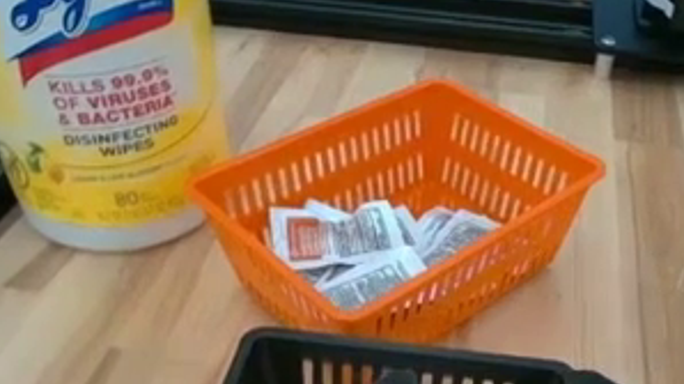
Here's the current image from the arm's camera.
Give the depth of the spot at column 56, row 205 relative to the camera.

37.0 centimetres

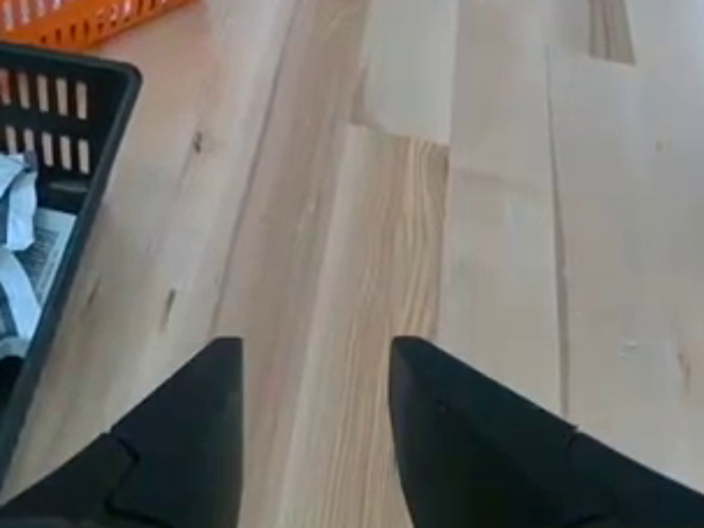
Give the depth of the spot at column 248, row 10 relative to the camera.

36.0 centimetres

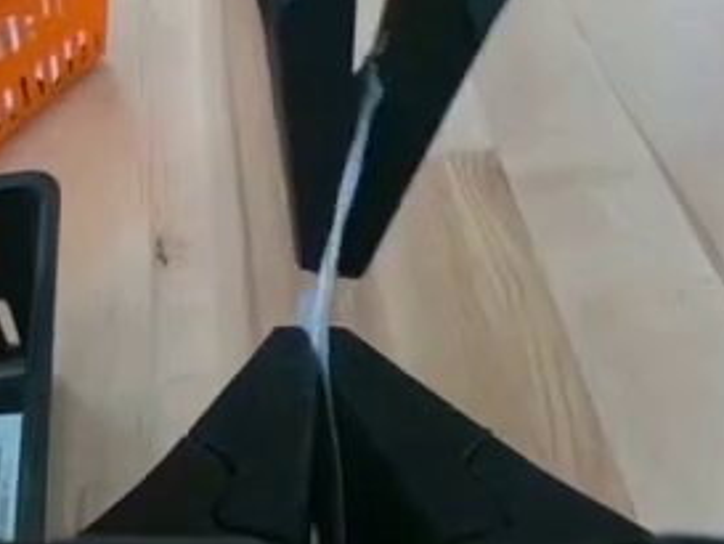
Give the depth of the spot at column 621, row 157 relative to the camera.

27.2 centimetres

